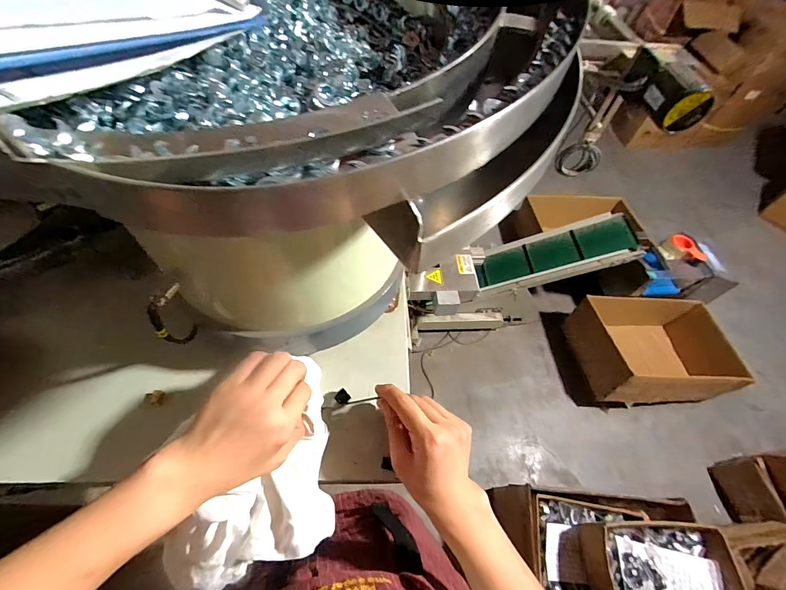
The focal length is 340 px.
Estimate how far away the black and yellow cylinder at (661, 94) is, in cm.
50.2
